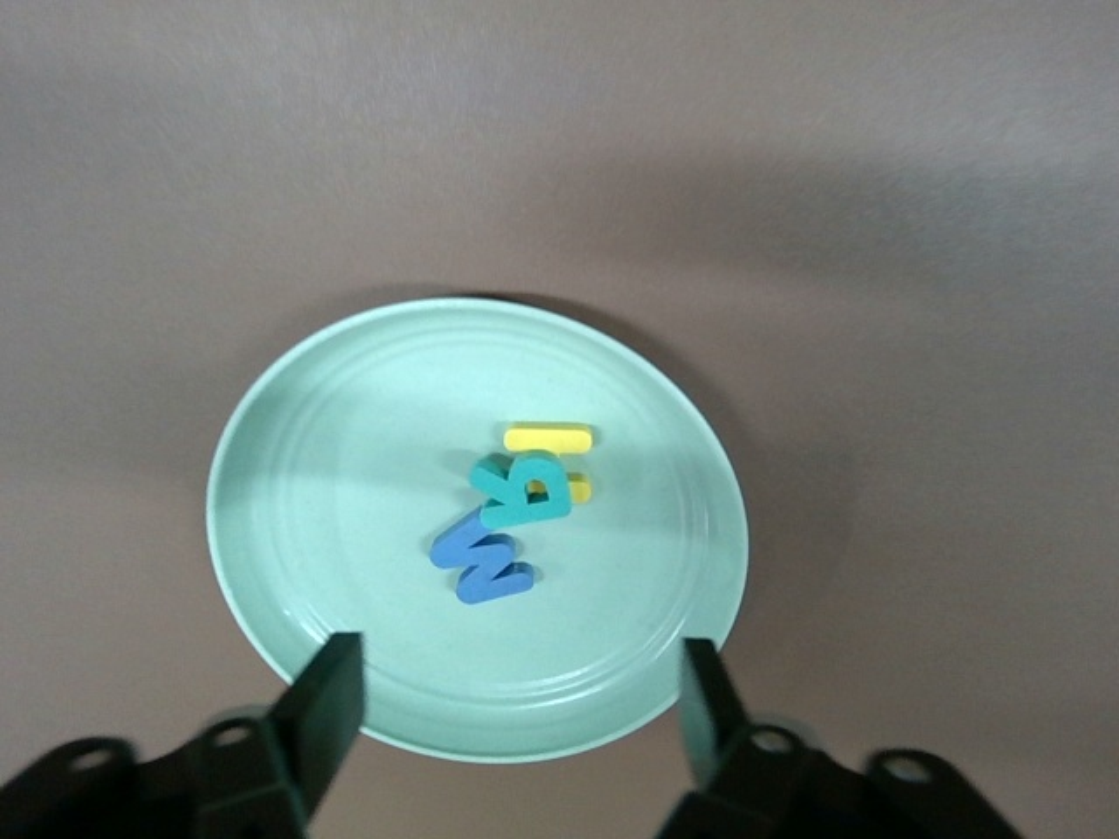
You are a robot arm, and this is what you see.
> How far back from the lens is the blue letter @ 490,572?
27.1 cm
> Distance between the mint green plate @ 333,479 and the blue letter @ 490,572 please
7.1 cm
